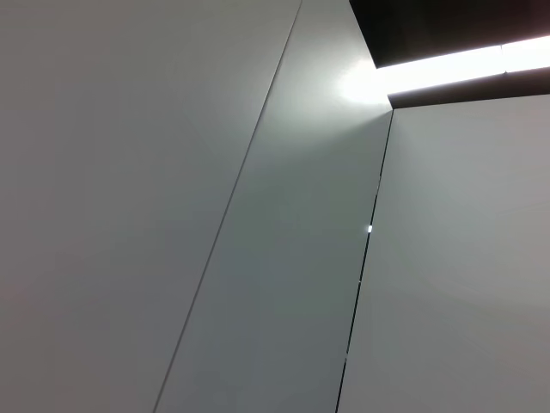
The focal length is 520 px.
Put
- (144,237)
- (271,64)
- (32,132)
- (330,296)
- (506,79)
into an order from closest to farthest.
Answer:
1. (32,132)
2. (144,237)
3. (271,64)
4. (330,296)
5. (506,79)

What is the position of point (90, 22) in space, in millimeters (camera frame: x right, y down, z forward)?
(-146, -152, 432)

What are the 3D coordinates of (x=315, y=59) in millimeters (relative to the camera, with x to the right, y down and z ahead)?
(71, -228, 803)

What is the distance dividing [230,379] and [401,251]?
18.51 inches

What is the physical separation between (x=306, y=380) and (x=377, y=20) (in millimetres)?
1959

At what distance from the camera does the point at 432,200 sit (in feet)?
3.20

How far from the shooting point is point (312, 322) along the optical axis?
2.561ft

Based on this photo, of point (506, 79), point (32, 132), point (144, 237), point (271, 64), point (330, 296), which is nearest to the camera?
point (32, 132)

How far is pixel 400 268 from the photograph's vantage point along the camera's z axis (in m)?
0.93

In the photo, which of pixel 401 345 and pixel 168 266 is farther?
pixel 401 345

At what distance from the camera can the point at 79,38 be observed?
0.42 meters

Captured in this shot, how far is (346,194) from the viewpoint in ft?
3.00

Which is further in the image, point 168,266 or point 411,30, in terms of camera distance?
point 411,30

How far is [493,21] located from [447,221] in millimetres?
1467

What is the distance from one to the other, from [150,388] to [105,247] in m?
0.14

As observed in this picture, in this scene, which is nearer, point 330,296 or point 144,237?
point 144,237

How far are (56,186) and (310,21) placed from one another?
1.710ft

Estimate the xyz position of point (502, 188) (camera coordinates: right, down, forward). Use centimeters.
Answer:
(40.4, -3.6, 91.6)

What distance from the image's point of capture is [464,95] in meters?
2.33

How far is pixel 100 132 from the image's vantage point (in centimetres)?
43.8

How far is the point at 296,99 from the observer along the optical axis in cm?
74.6

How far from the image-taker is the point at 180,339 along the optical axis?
1.701 feet

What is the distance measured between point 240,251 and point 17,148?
0.966ft
